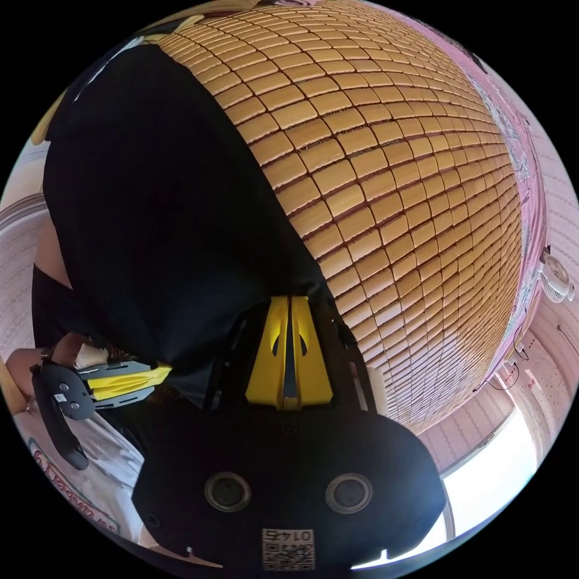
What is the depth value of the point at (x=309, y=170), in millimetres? I'd say 120 mm.
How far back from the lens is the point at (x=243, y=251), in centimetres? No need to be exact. Roughly 14 cm.
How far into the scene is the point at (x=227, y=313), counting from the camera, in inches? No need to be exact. That's 6 in.
